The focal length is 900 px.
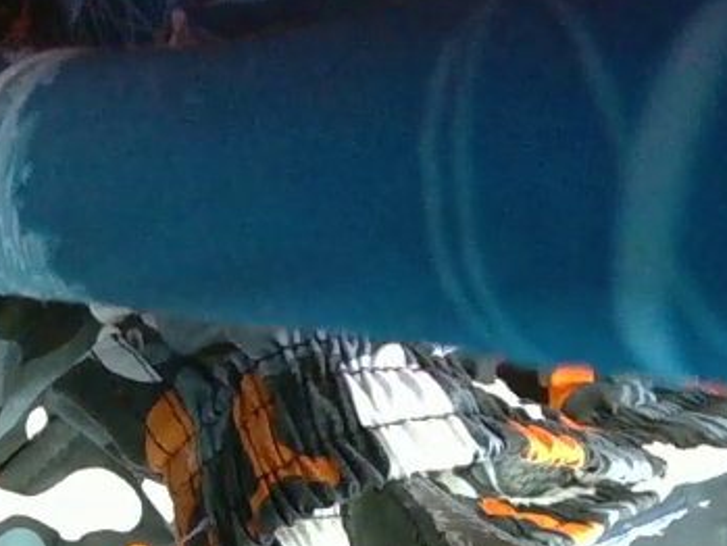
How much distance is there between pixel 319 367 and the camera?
5.30 inches

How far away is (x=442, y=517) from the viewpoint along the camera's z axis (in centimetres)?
10.9

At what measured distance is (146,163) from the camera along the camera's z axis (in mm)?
76

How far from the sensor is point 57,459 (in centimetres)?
22.6

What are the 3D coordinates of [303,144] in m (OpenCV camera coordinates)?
(-0.005, -0.010, 0.070)

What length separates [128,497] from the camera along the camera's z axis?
24.3 cm

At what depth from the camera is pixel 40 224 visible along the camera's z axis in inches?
3.27

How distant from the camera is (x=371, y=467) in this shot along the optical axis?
0.13 metres

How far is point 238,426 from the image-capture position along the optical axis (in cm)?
13.7

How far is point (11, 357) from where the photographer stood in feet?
0.55
